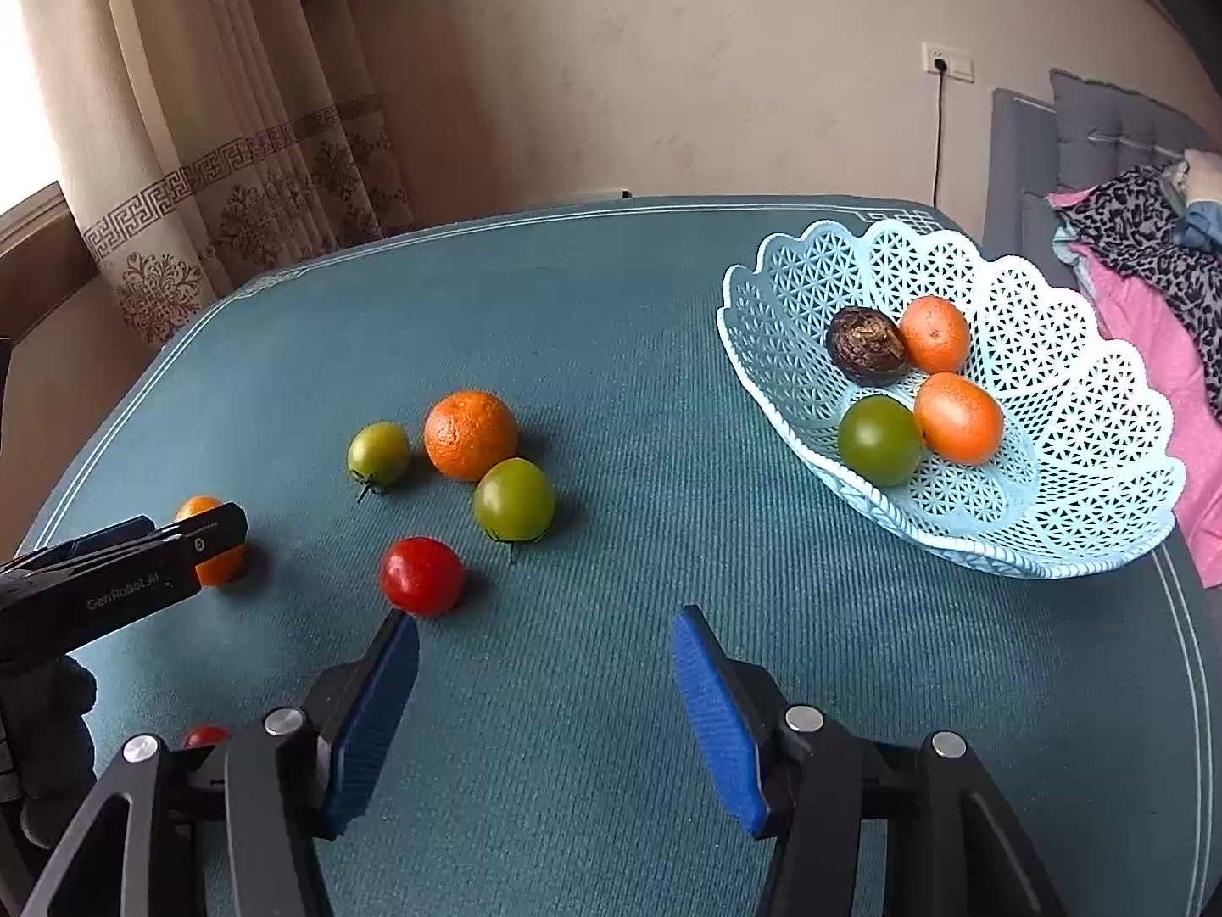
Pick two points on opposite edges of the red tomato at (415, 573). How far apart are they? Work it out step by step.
Actual span ≈ 3.0 cm
Opposite edges: (382, 560), (460, 591)
Span in the image = √((460 - 382)² + (591 - 560)²) = 84 px
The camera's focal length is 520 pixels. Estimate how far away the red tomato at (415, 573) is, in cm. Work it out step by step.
Depth = focal length × actual span / span in the image = 520 × 3.0 / 84 = 18.6 cm
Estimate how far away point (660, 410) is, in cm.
23.3
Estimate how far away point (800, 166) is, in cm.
107.7
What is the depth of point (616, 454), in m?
0.221
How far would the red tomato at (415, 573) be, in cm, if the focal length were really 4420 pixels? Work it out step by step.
Depth = focal length × actual span / span in the image = 4420 × 3.0 / 84 = 157.9 cm
